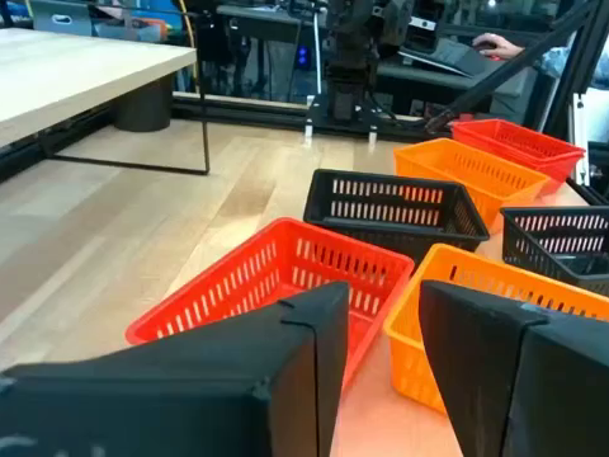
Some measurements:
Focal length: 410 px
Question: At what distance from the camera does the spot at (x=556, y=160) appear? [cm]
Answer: 52.7 centimetres.

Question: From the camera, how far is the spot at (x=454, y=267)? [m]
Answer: 0.311 metres.

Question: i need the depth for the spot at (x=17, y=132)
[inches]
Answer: 8.7 inches.

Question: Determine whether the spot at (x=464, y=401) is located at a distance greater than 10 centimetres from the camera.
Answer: No.

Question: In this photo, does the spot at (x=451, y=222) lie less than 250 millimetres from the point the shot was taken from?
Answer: No.

